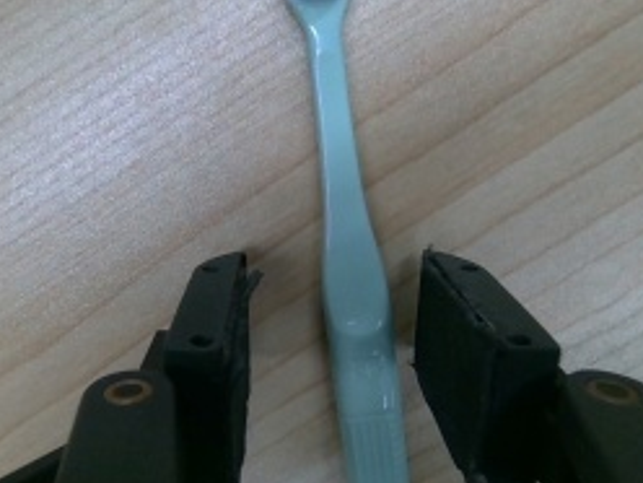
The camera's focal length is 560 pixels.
What's the distance to the point @ (356, 307) from the camera position? A rough figure will do. Say it as you would aloud.
eleven centimetres
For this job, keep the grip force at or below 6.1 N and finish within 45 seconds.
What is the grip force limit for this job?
6.1 N
From pixel (514, 258), how far is the point @ (356, 307)? A rough figure will do. Say it as you would aloud.
three centimetres
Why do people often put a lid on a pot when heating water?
A lid keeps heat in, so the water boils sooner.
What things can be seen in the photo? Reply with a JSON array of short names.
["light blue handled object", "left black gripper finger", "right black gripper finger", "wood-grain surface"]
What's the range from the camera to pixel (514, 258)? A rough figure will do. Say it as you would aloud.
eleven centimetres
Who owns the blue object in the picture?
The photo can't show who owns it, so I can't tell.
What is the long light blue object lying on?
A pale wood-grain surface
